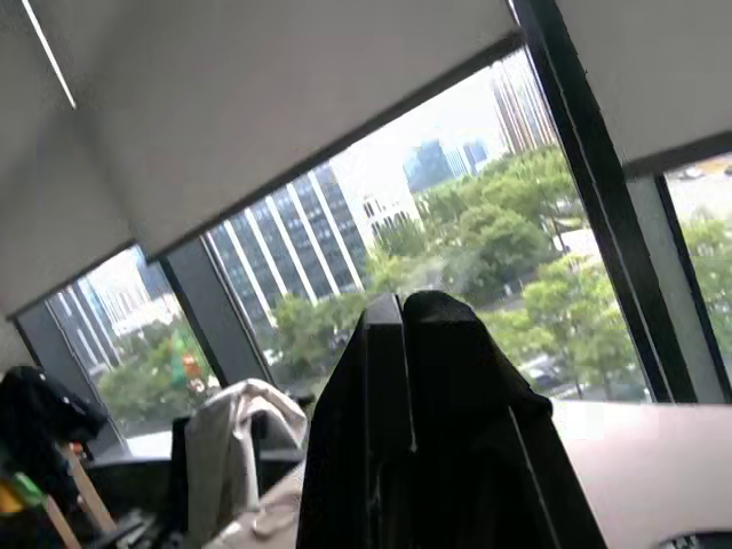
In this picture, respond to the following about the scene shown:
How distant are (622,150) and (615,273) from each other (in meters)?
0.18

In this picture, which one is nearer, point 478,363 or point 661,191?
point 478,363

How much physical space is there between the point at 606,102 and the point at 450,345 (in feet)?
2.22

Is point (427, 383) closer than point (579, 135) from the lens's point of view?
Yes

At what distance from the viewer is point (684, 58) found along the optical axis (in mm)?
538

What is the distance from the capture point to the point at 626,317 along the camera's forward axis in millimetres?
675

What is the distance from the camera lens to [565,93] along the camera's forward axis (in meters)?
0.65

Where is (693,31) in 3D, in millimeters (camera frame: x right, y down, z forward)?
(389, -288, 523)

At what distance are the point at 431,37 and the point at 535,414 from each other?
78.4 centimetres

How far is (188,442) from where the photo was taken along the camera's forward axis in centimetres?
102.6

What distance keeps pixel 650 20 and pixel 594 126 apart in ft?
0.45

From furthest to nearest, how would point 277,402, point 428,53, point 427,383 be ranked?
point 277,402 → point 428,53 → point 427,383

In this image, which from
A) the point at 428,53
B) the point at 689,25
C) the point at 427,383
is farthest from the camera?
the point at 428,53

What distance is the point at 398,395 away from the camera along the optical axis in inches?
2.48

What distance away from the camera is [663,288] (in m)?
0.65

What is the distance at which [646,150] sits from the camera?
601mm

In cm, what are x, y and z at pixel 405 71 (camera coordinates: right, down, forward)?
(7.6, -35.2, 77.0)

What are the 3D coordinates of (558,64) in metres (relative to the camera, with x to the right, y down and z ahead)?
(0.282, -0.303, 0.638)

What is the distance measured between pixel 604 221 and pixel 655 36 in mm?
245

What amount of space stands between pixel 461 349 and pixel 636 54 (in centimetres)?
66.7

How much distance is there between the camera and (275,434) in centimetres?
103.7

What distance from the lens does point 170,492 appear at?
1073 mm
